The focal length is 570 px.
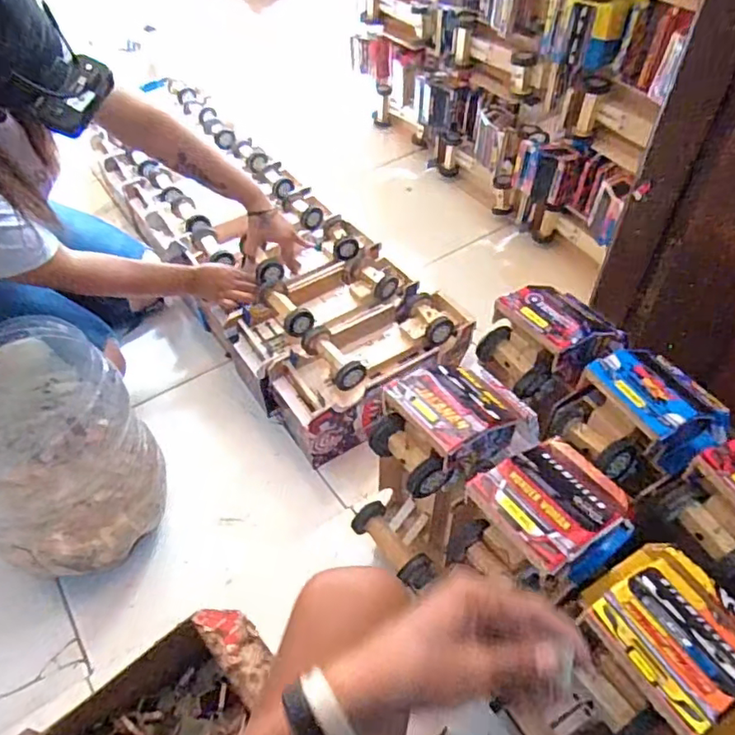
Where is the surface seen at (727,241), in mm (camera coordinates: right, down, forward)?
(398, -140, 634)

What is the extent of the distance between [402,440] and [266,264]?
0.52 meters

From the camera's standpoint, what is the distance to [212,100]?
4.994 feet

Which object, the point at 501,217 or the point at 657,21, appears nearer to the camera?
the point at 657,21

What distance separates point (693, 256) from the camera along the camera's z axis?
0.69 m

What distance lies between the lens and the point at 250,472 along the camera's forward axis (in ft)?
3.27

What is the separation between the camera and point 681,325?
739 millimetres

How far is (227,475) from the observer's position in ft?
3.27

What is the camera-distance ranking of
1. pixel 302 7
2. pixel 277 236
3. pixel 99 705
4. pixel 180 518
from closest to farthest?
pixel 99 705 → pixel 180 518 → pixel 277 236 → pixel 302 7

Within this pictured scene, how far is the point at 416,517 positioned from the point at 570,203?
0.74 meters

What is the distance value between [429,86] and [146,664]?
4.053 feet

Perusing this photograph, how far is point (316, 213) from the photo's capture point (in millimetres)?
1142

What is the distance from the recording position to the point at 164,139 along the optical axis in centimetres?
94.5

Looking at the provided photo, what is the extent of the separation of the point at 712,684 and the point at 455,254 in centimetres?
101.5

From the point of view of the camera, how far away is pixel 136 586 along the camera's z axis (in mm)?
810

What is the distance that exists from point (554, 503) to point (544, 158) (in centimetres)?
83.0

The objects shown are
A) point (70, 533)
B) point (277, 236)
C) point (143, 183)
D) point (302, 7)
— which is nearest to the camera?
point (70, 533)

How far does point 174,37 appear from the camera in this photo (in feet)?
7.19

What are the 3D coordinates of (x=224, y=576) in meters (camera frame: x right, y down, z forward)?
(-0.200, 0.292, 0.804)

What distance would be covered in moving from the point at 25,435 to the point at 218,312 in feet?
1.17

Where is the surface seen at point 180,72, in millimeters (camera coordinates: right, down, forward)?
(-527, -833, 1622)

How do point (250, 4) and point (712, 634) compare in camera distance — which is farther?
point (250, 4)

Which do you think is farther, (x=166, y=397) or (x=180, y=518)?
(x=166, y=397)
